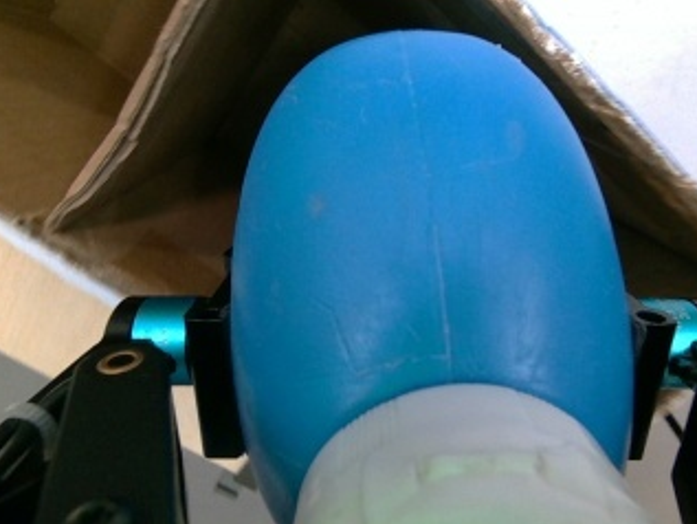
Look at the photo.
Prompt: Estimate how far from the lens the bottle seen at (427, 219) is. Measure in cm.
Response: 6.9 centimeters

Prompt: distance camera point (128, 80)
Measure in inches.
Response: 9.6 inches

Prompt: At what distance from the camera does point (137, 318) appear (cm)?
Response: 8.7 centimeters

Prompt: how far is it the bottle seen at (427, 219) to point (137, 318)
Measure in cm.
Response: 5.5 centimeters

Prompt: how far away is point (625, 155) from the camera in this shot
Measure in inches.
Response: 4.1 inches

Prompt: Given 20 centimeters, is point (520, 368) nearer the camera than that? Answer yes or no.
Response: yes

